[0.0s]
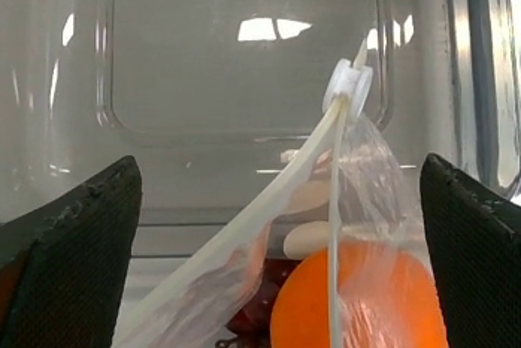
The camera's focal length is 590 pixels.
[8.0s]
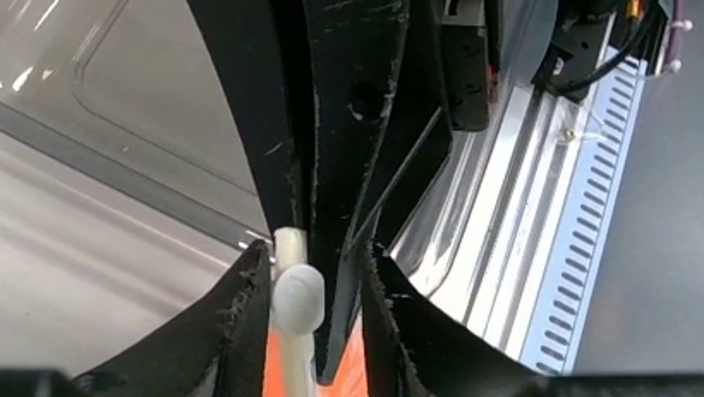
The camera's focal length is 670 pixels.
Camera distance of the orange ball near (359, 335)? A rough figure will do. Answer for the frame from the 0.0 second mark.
around 22 cm

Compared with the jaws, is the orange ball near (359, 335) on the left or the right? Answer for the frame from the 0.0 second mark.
right

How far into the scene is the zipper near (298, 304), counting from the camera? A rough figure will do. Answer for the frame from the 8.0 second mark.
around 15 cm

